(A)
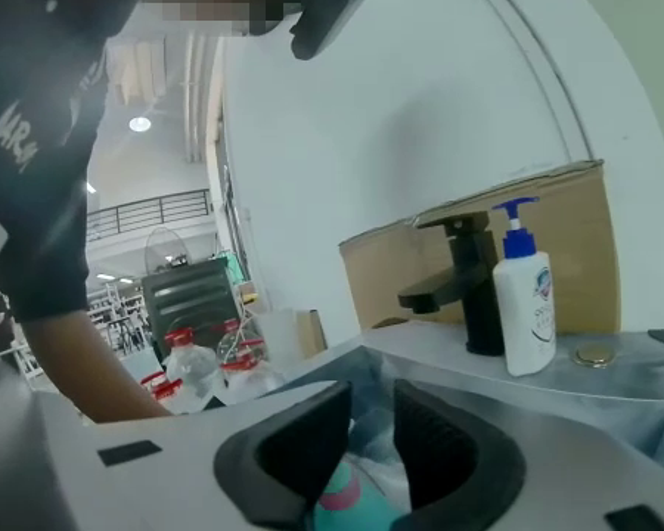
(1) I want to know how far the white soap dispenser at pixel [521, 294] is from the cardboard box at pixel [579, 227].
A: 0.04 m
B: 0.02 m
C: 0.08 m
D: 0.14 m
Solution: D
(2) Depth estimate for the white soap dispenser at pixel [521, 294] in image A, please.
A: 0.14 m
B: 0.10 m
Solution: A
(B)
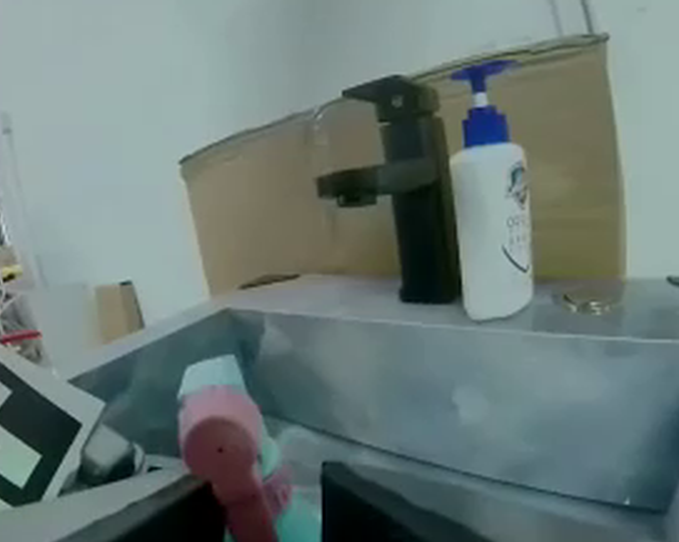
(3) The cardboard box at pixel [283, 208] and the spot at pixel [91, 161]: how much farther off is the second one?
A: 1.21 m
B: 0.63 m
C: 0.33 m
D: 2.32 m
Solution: C
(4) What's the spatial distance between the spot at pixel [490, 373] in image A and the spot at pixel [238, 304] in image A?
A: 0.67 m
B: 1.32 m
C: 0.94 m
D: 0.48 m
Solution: B
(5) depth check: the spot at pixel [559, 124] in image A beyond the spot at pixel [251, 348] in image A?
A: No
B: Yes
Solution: A
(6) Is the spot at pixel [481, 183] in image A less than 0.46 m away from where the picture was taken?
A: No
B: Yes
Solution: B
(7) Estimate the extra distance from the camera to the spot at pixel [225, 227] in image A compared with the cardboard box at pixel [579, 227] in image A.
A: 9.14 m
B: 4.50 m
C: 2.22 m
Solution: B
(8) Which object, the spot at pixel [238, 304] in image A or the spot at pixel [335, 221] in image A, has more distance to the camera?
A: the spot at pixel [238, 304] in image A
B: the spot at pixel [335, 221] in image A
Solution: A
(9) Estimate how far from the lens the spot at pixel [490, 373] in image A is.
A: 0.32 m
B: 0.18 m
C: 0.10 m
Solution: B
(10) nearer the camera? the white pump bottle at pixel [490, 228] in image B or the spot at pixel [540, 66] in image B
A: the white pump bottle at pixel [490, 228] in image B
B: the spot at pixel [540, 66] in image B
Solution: A
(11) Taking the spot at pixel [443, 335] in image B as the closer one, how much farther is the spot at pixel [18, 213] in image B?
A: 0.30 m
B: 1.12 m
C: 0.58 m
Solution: B
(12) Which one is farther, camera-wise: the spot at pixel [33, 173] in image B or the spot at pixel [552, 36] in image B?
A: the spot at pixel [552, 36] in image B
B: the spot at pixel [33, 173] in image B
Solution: B
